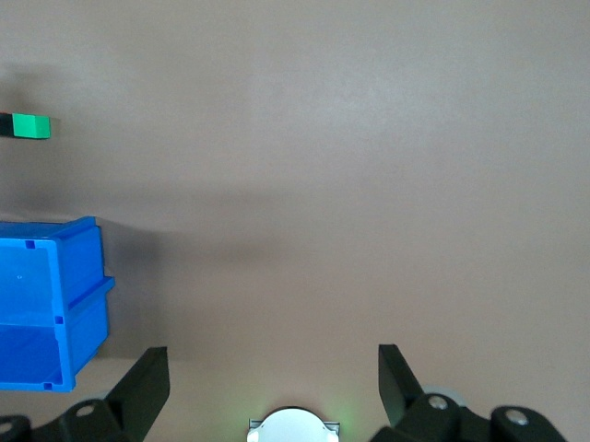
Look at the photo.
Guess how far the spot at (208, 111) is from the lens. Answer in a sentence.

From the look of it, the spot at (208, 111) is 59.3 centimeters from the camera.

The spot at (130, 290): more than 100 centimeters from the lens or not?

nope

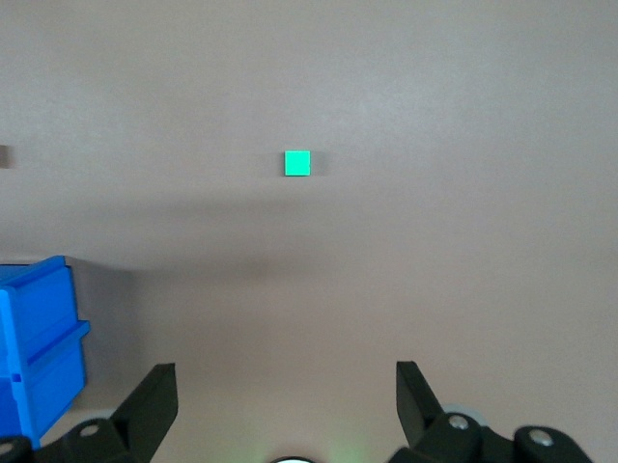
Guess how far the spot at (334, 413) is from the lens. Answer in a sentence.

From the look of it, the spot at (334, 413) is 66.4 centimeters from the camera.

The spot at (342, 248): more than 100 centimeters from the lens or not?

nope

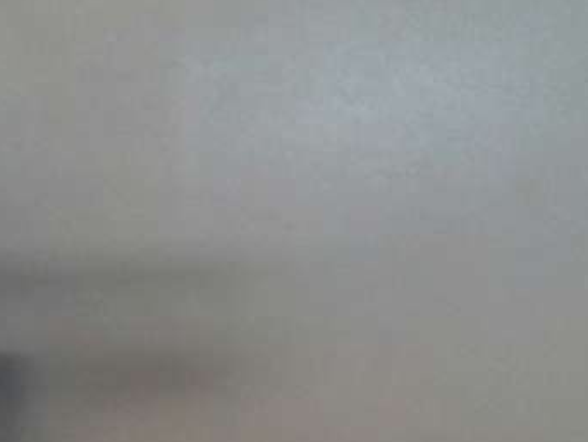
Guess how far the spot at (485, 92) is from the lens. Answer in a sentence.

From the look of it, the spot at (485, 92) is 61.5 centimeters from the camera.

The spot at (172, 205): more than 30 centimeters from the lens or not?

yep

